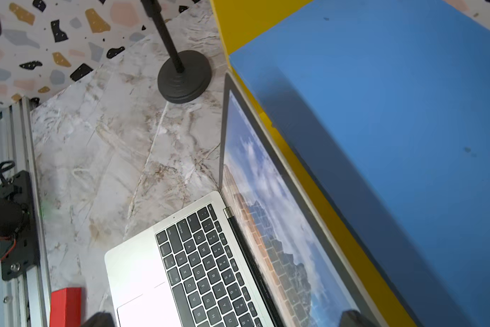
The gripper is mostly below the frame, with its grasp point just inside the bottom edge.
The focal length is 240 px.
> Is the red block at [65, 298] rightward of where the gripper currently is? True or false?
false
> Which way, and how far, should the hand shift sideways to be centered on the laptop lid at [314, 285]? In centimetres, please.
right 6.1 centimetres
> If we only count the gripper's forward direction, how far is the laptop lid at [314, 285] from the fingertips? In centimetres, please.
approx. 6.2 centimetres
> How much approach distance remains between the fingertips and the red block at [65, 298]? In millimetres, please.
approx. 188 millimetres
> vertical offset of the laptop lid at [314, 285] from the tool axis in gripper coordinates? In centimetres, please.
down 4.8 centimetres
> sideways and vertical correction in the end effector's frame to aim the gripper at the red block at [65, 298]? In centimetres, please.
left 24.8 centimetres and down 21.4 centimetres
